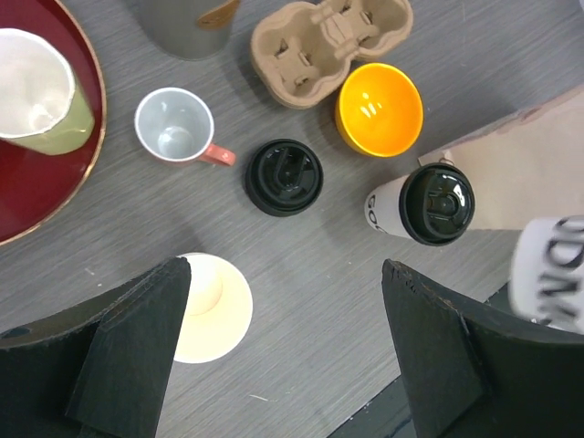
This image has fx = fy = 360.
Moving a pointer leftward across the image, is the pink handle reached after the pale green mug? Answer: no
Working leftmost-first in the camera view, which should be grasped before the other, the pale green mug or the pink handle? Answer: the pale green mug
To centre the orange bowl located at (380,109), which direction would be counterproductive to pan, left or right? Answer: left
